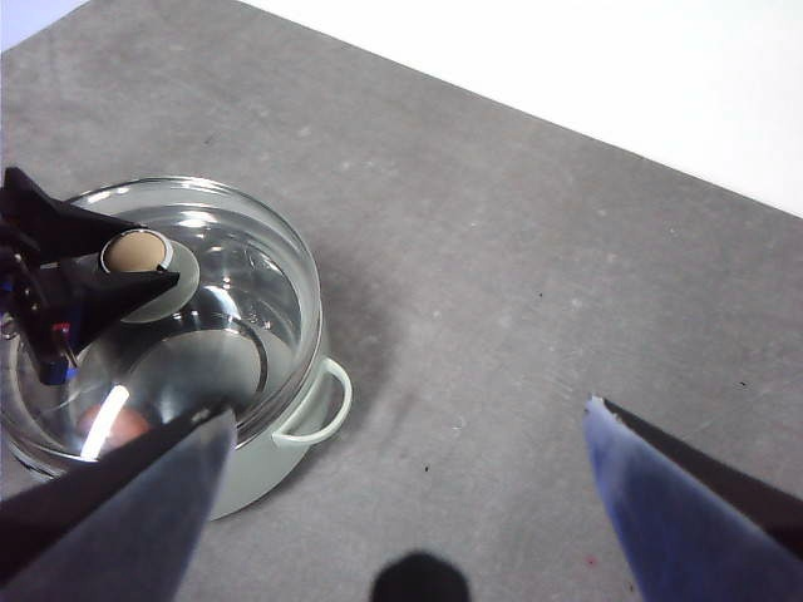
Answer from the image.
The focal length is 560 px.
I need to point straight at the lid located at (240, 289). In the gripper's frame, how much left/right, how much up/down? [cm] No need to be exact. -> 16 centimetres to the left / 11 centimetres down.
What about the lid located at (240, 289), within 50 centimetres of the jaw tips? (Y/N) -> Y.
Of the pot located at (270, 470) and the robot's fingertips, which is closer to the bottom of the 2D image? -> The pot located at (270, 470).
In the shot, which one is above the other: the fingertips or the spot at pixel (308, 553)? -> The fingertips.
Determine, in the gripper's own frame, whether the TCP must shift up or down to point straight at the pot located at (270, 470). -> Down.
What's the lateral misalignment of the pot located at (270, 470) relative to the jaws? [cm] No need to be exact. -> 11 centimetres to the left.
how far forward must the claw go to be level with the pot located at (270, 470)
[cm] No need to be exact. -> 24 centimetres.
